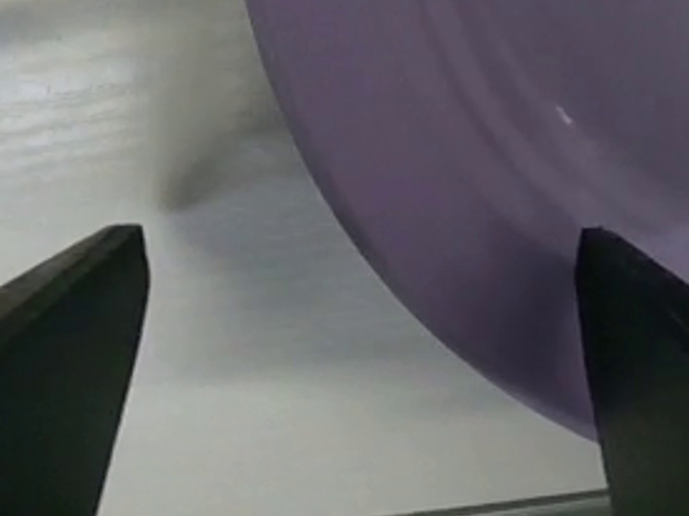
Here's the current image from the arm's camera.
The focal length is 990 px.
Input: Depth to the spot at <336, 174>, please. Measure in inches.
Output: 4.9 inches
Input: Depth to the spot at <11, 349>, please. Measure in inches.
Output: 4.0 inches
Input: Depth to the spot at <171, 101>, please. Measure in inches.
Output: 5.9 inches
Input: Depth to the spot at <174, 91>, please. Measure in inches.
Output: 5.8 inches
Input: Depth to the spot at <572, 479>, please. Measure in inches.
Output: 7.6 inches
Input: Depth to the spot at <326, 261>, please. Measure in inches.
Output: 6.5 inches
